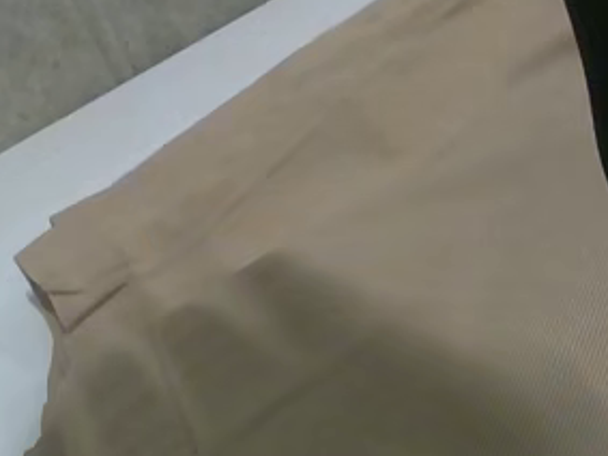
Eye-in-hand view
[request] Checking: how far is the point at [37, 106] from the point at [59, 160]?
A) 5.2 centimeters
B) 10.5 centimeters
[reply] B
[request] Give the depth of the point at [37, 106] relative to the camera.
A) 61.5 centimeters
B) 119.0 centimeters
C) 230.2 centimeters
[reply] A
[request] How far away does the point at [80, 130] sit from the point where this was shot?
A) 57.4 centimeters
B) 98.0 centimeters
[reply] A
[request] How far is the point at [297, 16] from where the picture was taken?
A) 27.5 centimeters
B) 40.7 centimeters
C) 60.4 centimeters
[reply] C
